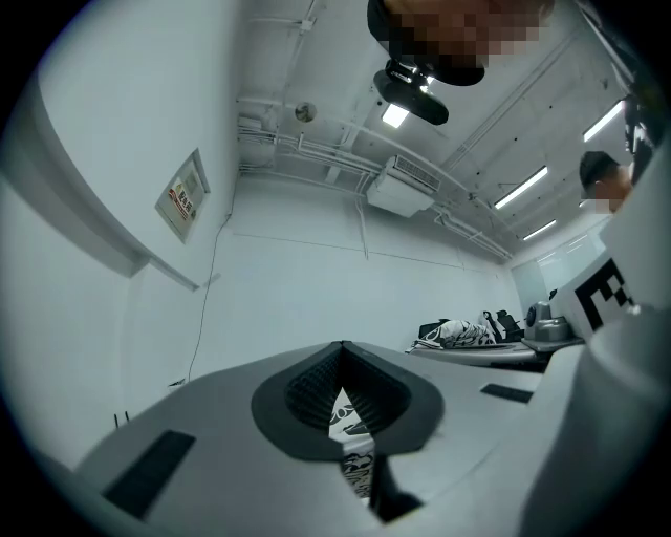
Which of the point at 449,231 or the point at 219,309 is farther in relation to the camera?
the point at 449,231

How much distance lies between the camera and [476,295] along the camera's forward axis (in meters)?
2.645

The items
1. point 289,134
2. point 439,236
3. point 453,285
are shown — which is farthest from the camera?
point 439,236

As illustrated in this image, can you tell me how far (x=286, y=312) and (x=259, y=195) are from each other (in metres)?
1.400

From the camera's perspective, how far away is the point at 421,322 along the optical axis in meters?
1.890

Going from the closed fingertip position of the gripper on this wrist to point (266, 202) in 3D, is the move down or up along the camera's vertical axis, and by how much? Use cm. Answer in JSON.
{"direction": "up", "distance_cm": 81.7}

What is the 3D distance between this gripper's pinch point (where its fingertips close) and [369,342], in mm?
1651

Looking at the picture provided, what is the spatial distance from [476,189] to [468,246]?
1.394 metres

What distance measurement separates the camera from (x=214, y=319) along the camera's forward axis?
44.43 inches

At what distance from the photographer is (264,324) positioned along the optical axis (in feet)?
4.196

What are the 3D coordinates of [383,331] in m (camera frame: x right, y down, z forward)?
(0.500, 0.718, 1.653)

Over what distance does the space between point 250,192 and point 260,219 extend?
0.434 m

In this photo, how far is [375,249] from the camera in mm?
2055

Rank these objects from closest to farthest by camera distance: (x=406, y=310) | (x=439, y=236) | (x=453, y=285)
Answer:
1. (x=406, y=310)
2. (x=453, y=285)
3. (x=439, y=236)

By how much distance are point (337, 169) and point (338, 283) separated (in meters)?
1.478

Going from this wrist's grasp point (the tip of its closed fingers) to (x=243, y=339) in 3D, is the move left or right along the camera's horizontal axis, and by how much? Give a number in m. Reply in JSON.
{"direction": "left", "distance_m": 0.812}

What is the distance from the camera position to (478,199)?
1.954 meters

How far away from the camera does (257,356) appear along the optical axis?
1.158m

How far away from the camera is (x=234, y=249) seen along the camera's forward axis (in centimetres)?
140.5

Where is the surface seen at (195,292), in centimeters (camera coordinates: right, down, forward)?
(-118.9, 20.7, 105.3)

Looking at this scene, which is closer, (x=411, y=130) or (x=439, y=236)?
(x=411, y=130)

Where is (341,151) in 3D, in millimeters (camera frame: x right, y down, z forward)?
(36, -1339, 1593)

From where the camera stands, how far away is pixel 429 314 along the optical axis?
6.518 ft

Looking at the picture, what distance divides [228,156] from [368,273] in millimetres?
1952

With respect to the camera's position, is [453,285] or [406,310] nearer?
[406,310]

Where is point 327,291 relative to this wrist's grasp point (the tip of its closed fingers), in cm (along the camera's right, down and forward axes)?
(-11.6, 19.0, 149.7)

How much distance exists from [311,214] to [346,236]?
50.8 cm
